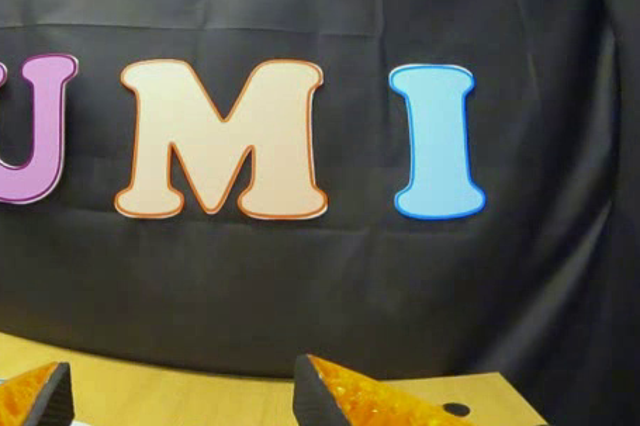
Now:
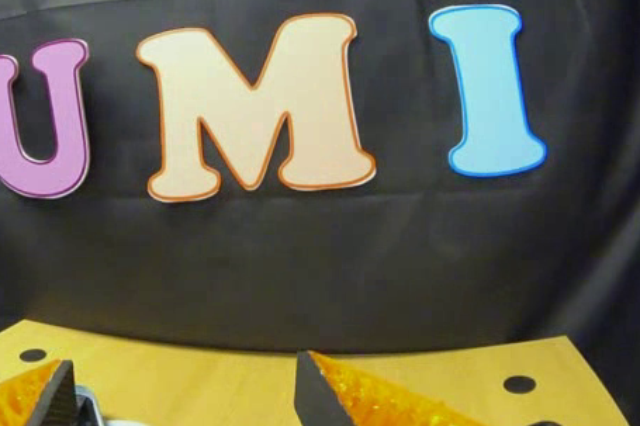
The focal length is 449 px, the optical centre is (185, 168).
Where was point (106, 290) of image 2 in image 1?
[56, 299]
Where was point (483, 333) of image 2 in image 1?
[418, 366]
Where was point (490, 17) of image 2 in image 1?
[445, 76]
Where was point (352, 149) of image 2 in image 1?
[307, 185]
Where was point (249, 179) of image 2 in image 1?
[211, 203]
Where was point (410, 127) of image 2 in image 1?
[361, 170]
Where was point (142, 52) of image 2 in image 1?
[126, 76]
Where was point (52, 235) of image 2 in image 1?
[12, 240]
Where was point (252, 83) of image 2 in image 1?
[223, 116]
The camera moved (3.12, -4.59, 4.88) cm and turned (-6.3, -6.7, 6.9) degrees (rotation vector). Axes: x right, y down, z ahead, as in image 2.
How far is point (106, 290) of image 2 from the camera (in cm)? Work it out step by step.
Same point in image 1: (56, 299)
Lens distortion: too large to triangulate
Estimated depth ≈ 82.7 cm
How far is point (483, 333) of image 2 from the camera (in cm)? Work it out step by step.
Same point in image 1: (418, 366)
Lens distortion: too large to triangulate
Estimated depth ≈ 62.2 cm
